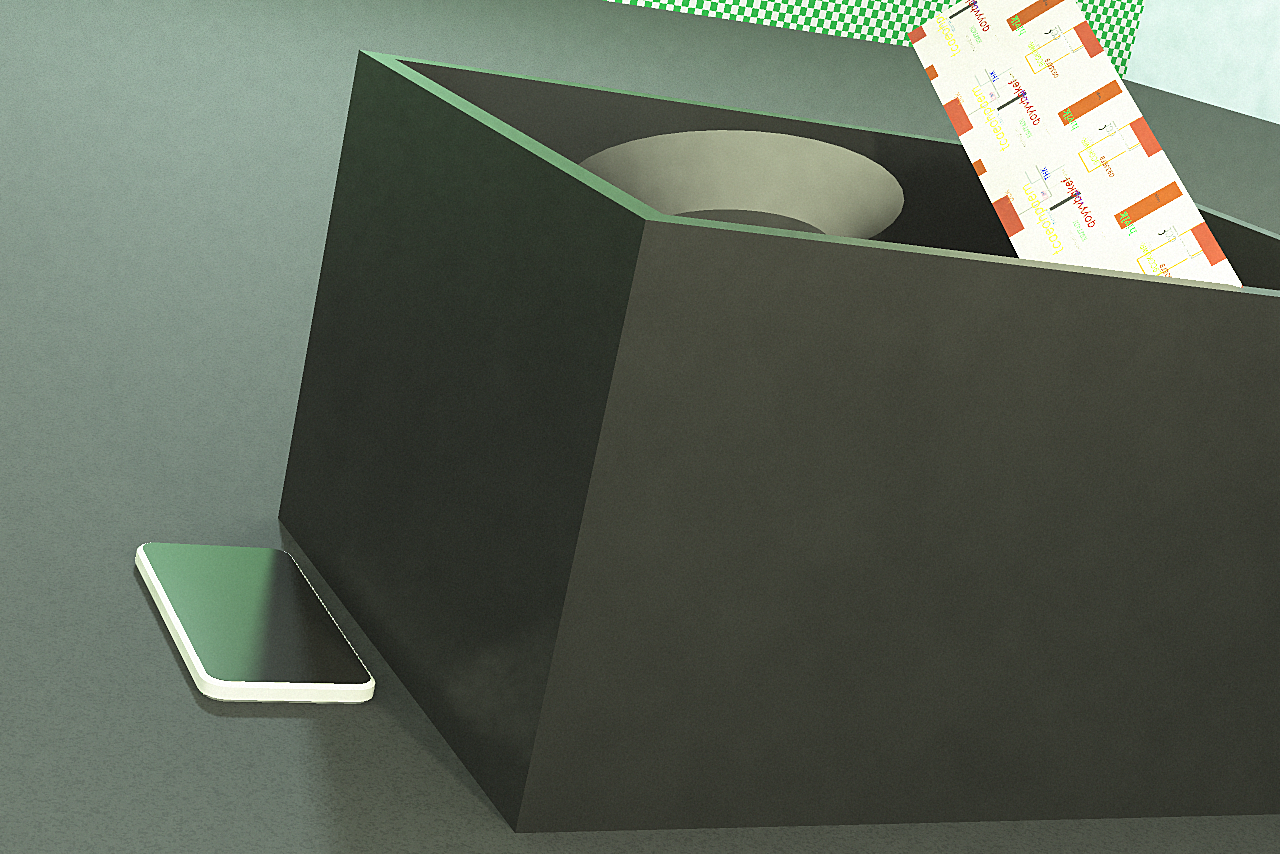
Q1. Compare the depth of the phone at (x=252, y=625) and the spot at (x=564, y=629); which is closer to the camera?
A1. spot at (x=564, y=629)

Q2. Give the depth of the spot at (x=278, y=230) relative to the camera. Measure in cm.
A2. 159.3

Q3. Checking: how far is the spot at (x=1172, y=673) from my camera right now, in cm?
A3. 85.9

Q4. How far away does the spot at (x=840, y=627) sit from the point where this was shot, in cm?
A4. 78.0

